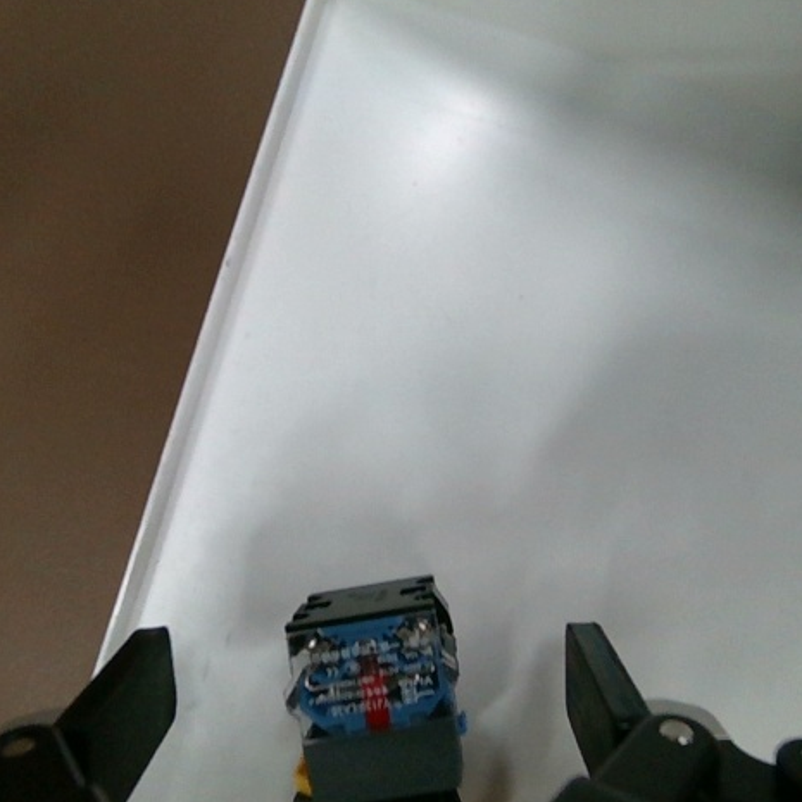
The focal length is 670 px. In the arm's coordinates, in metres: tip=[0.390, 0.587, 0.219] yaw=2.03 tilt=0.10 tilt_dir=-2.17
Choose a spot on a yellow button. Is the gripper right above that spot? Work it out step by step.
Yellow button: pixel (371, 702)
Spot straight below the gripper: (370, 637)
Gap right in the image ≈ 0.002 m
Gap up in the image ≈ -0.008 m
Image right, in the arm's axes = (cos(yaw), sin(yaw)) = (cos(2.03), sin(2.03)) = (-0.443, 0.896)
Image up, in the arm's axes = (-sin(yaw), cos(yaw)) = (-0.896, -0.443)
Move = gap right × image right + gap up × image up = 0.002 × (-0.443, 0.896) + (-0.008) × (-0.896, -0.443) = (0.006, 0.005) m
Goal = tip + move = (0.390, 0.587) + (0.006, 0.005) = (0.396, 0.592) m
Length of the move = √(0.006² + 0.005²) = 0.008 m
Lined up (within 0.02 m)? 0.008 < 0.02, so yes
